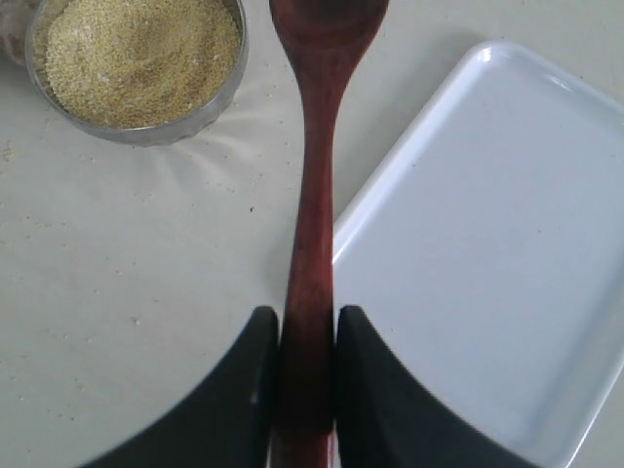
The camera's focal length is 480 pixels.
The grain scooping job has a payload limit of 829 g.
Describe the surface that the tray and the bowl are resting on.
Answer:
They rest on a flat, pale surface with a few grains scattered on it.
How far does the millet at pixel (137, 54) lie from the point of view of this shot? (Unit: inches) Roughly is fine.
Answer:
13 inches.
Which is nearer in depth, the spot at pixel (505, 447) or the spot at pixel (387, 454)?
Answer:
The spot at pixel (387, 454).
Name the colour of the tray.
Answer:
White
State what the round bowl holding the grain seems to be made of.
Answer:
Metal
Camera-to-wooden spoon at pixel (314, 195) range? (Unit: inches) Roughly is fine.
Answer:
5 inches.
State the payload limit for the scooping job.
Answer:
829 g
